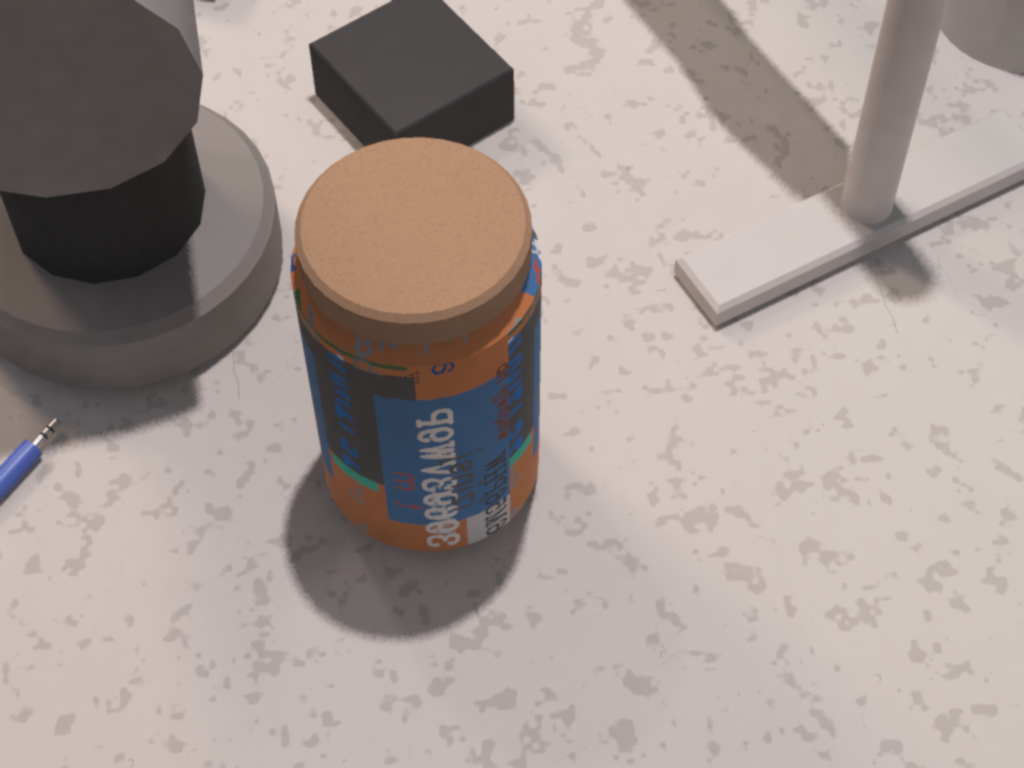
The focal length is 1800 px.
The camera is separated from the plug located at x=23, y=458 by 65.3 centimetres.
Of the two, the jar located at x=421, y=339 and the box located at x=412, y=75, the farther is the box.
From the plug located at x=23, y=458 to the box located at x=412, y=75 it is 21.7 centimetres.
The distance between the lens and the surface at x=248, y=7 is 79.2 centimetres.
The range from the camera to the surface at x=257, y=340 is 69.1 centimetres.
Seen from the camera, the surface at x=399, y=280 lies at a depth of 53.1 centimetres.
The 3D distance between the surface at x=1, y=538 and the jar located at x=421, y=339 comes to 20.4 centimetres.
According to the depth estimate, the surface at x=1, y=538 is 64.3 centimetres from the camera.
